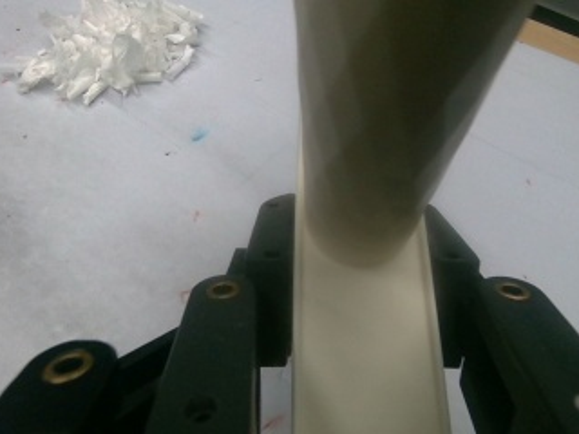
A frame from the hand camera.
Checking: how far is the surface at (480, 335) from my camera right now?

approx. 70 millimeters

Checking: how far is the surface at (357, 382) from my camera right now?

approx. 69 millimeters

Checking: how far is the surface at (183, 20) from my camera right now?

approx. 294 millimeters

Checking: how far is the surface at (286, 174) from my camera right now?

approx. 232 millimeters

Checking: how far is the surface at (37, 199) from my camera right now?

approx. 214 millimeters

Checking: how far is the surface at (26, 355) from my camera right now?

approx. 168 millimeters

